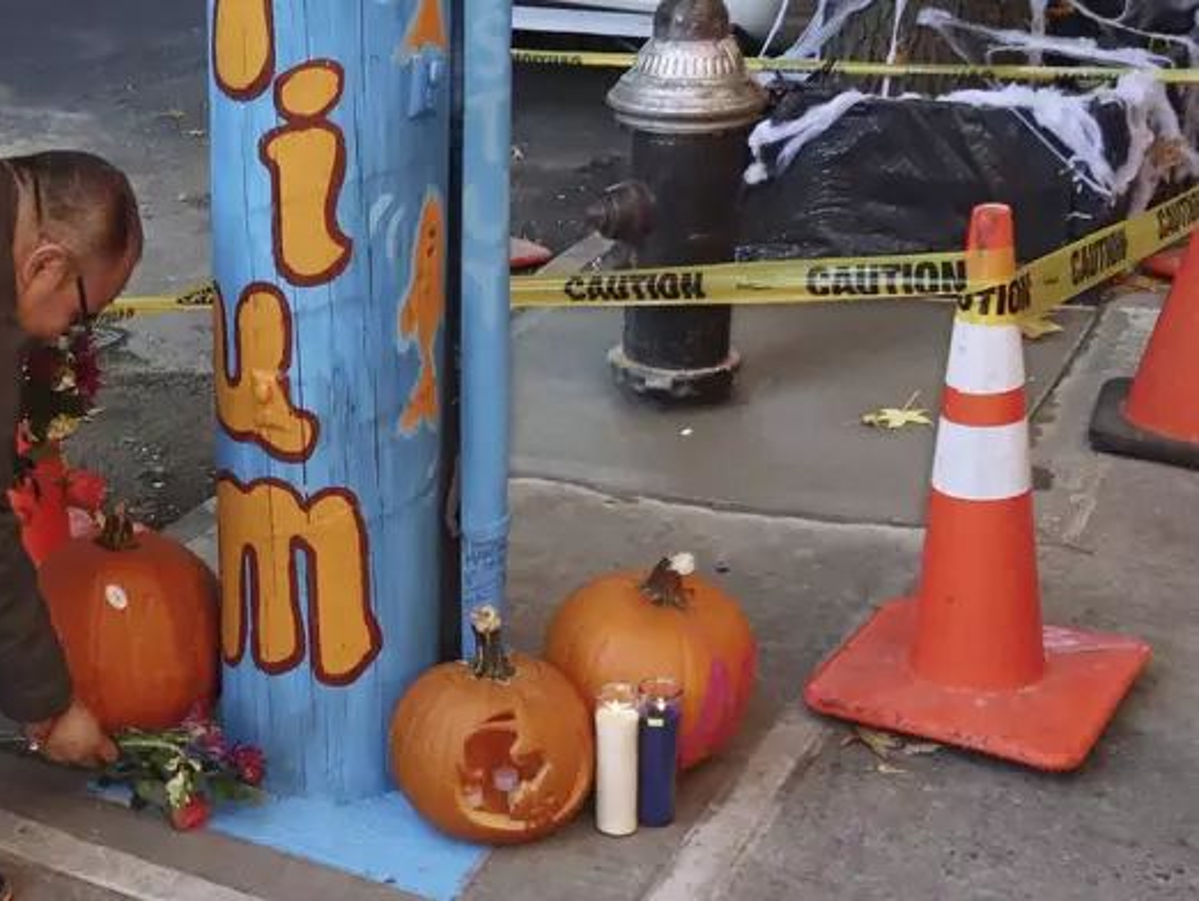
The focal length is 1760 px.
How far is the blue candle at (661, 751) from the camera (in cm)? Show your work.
Edges: (661, 677), (654, 827)
Real size ≈ 26.2 cm
Apparent size = √((661 − 654)² + (827 − 677)²) = 150 px
Depth = focal length × real size / apparent size = 1760 × 26.2 / 150 = 307.4 cm
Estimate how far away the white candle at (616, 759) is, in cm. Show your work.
Edges: (616, 682), (616, 837)
Real size ≈ 26.8 cm
Apparent size = 837 − 682 = 155 px
Depth = focal length × real size / apparent size = 1760 × 26.8 / 155 = 304.3 cm
